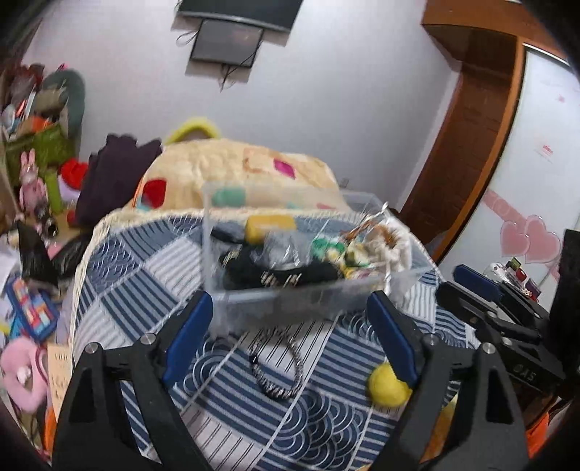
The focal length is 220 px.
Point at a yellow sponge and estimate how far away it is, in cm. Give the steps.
Position in the image: (258, 224)
Edges: (245, 230), (296, 228)
Apparent size = √((296 − 245)² + (230 − 228)²) = 51 px
Physical size ≈ 6.6 cm
Depth = focal length × physical size ÷ apparent size = 220 × 6.6 ÷ 51 = 28.5 cm
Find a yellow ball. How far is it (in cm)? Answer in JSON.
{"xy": [387, 391], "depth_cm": 14.4}
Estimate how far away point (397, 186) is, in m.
2.152
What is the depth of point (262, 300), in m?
0.158
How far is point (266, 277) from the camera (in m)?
0.157
